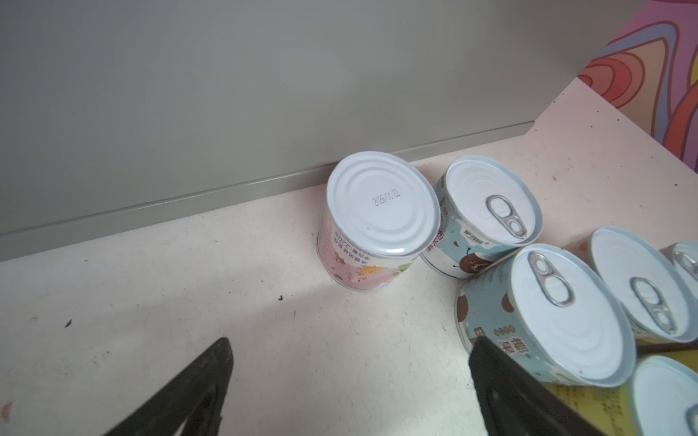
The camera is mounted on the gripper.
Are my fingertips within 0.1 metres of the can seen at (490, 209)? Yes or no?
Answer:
no
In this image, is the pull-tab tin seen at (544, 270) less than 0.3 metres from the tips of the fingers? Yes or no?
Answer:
yes
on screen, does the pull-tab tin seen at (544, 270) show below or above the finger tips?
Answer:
above
